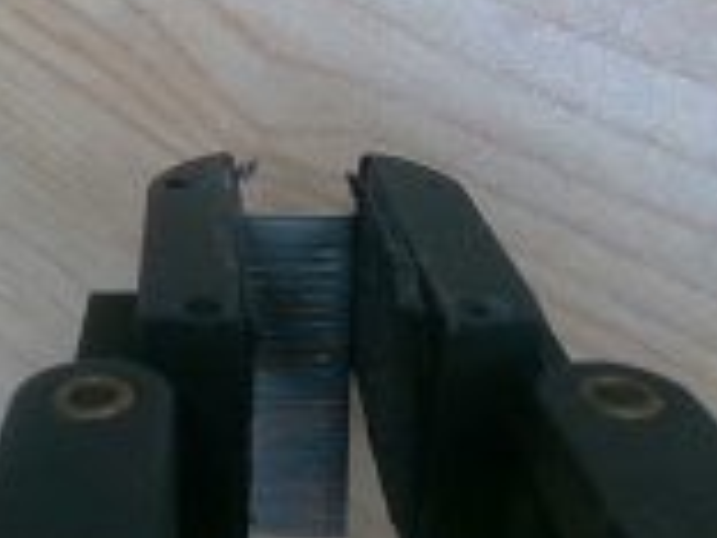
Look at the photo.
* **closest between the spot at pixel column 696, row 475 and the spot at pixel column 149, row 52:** spot at pixel column 696, row 475
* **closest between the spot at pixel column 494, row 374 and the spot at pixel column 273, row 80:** spot at pixel column 494, row 374
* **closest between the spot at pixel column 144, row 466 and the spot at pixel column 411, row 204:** spot at pixel column 144, row 466
